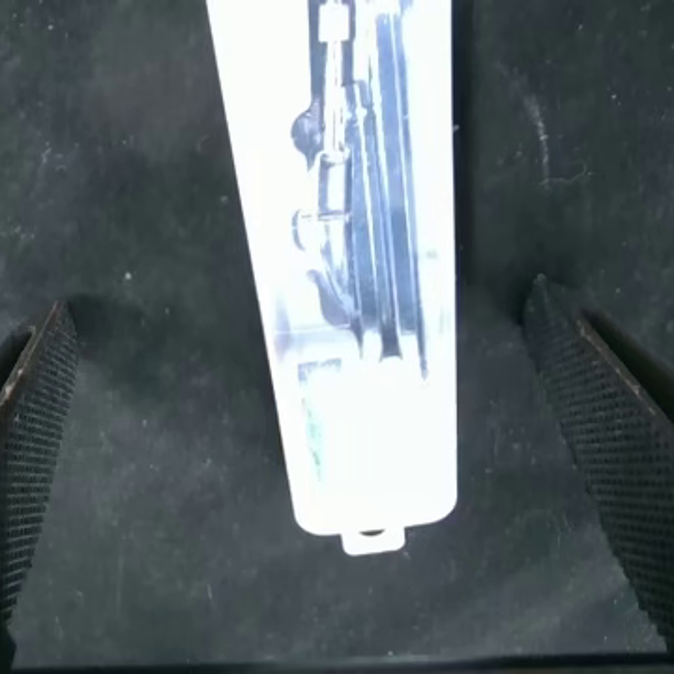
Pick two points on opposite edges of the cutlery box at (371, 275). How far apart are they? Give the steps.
Real size: about 3.4 cm
Endpoints: (255, 278), (455, 273)
Apparent size = sqrt((455 - 255)^2 + (278 - 273)^2) = 200 px
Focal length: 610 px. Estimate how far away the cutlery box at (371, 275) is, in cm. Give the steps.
Distance = focal length * real size / apparent size = 610 * 3.4 / 200 = 10.4 cm
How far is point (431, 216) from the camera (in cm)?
9.9
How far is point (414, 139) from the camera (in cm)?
9.5
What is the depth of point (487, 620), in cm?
15.6
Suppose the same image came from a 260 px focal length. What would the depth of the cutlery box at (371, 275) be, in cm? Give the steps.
Distance = focal length * real size / apparent size = 260 * 3.4 / 200 = 4.4 cm
